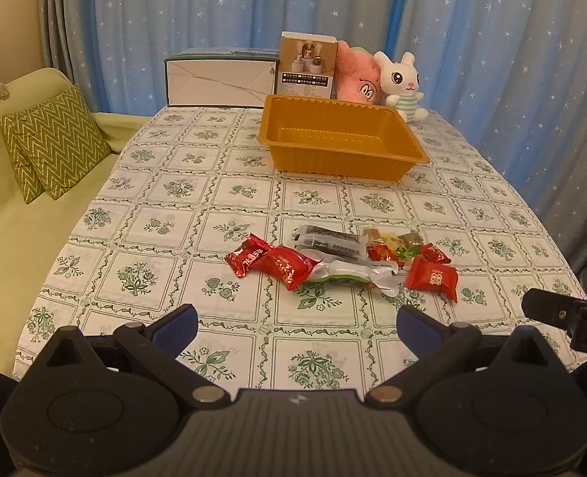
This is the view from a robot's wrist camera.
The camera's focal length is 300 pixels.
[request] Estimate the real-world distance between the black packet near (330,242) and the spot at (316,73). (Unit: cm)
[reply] 49.5 centimeters
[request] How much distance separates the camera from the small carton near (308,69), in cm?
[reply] 64.0 centimeters
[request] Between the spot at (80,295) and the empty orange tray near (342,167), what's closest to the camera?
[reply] the spot at (80,295)
